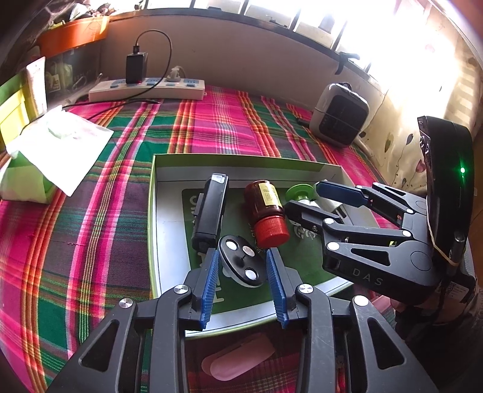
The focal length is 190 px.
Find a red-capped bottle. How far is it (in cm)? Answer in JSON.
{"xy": [262, 202], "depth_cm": 15.6}
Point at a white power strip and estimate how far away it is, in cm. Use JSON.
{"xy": [187, 89], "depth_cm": 30.0}
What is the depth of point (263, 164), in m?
0.197
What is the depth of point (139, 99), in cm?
28.0
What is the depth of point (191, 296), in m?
0.075
